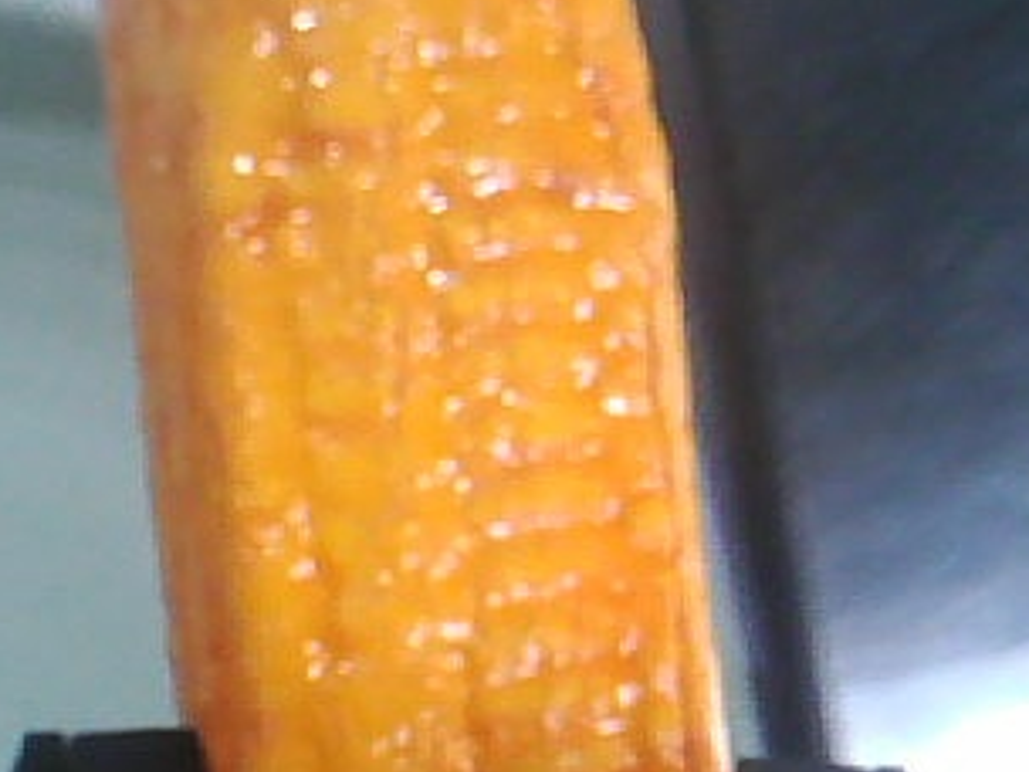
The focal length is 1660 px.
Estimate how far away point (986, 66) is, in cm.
18.7
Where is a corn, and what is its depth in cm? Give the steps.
Position in the image: (394, 170)
Opposite edges: (168, 579), (700, 519)
Apparent size = √((700 - 168)² + (579 - 519)²) = 535 px
Real size ≈ 3.2 cm
Distance from the camera = focal length × real size / apparent size = 1660 × 3.2 / 535 = 9.9 cm
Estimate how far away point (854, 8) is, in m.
0.18
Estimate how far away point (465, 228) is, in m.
0.10
